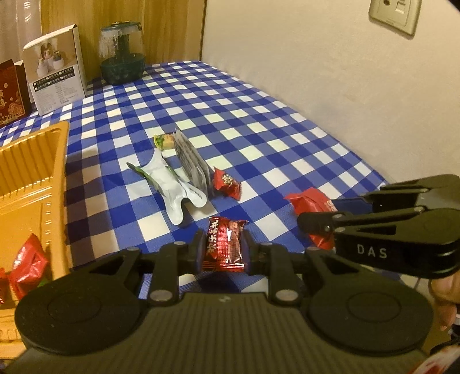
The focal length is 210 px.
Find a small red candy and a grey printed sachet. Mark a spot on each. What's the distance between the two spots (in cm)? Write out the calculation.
Small red candy: at (226, 183), depth: about 23.0 cm
Grey printed sachet: at (191, 161), depth: about 21.8 cm
Gap in the image plane: about 4.2 cm
Depth gap = 23.0 - 21.8 = 1.2 cm
Total distance = sqrt(gap in the image plane^2 + depth gap^2) = sqrt(4.2^2 + 1.2^2) = 4.4 cm
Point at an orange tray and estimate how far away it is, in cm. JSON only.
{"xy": [57, 161], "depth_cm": 17.0}
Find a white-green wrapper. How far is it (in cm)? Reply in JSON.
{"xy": [170, 184], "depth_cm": 22.0}
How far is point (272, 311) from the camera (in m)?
0.05
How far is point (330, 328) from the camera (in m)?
0.04
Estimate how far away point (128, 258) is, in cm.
8.2
